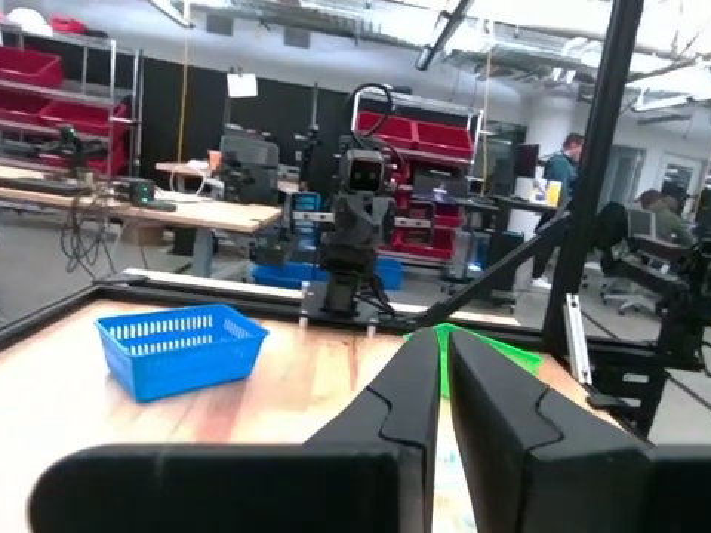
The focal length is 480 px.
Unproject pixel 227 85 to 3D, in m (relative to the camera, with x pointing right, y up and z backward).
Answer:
(-1.134, 1.624, -4.418)

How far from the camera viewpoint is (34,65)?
13.715 ft

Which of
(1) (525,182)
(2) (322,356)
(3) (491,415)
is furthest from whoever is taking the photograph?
(1) (525,182)

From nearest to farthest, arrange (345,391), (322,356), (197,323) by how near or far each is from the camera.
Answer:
1. (345,391)
2. (197,323)
3. (322,356)

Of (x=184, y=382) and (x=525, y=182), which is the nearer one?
(x=184, y=382)

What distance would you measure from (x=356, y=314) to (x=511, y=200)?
346.9cm

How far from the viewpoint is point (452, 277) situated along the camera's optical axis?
4.421m

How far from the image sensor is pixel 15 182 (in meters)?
2.081

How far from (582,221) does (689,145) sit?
4893 millimetres

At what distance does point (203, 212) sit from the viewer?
2167 millimetres

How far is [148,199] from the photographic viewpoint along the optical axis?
2115mm

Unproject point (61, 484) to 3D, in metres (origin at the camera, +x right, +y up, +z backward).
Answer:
(-0.022, -0.016, -0.037)

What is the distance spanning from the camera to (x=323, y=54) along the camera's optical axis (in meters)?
4.806

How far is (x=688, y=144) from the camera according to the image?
4455mm

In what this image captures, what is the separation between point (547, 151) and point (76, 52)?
14.350 feet

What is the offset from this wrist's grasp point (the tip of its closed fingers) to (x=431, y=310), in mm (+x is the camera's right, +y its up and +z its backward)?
(105, -51, -667)

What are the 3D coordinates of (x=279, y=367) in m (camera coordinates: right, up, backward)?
(-0.093, -0.126, -0.603)

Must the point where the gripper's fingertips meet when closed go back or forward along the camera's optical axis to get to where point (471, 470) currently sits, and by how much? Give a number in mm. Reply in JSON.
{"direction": "back", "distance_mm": 25}

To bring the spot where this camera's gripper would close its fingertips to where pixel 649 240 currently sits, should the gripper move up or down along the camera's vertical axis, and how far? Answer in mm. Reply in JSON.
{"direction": "up", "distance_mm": 72}

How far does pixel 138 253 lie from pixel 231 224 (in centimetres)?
215.8

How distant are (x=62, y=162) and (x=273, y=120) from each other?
225.2 cm

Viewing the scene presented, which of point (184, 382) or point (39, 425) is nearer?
point (39, 425)

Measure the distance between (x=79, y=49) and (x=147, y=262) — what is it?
208.0cm

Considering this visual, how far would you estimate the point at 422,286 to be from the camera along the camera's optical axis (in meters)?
4.378

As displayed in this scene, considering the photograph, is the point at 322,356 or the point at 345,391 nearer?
the point at 345,391

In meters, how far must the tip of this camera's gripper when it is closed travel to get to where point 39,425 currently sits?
0.455

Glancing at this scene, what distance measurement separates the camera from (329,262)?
76.0 centimetres
